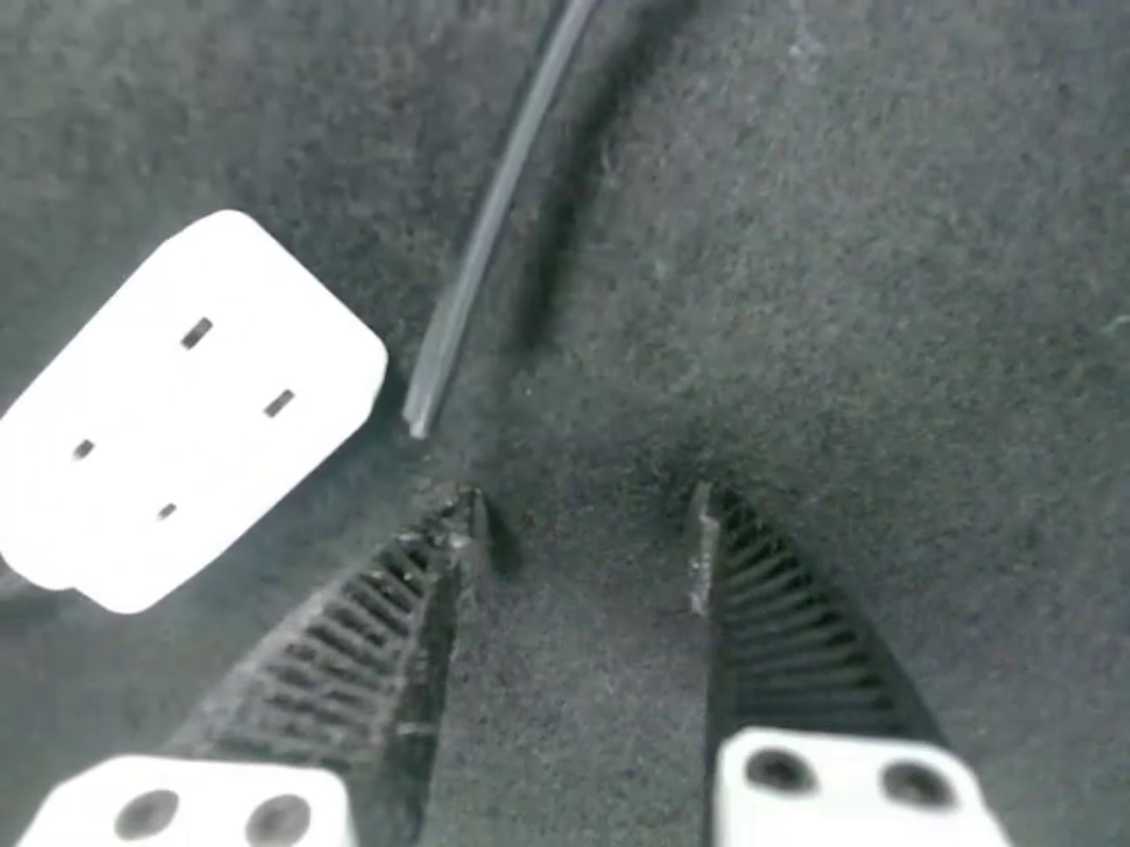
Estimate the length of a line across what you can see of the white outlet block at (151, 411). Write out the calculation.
Real span ≈ 3.5 cm
Endpoints: (74, 337), (260, 515)
Span in pixels = √((260 − 74)² + (515 − 337)²) = 257 px
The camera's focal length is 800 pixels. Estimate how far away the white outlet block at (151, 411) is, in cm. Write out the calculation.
Distance from the camera = focal length × real span / span in pixels = 800 × 3.5 / 257 = 10.9 cm
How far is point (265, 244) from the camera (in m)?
0.109
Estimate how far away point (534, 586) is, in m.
0.130
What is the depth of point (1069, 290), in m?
0.114
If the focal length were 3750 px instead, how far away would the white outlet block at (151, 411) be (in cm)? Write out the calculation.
Distance from the camera = focal length × real span / span in pixels = 3750 × 3.5 / 257 = 51.1 cm
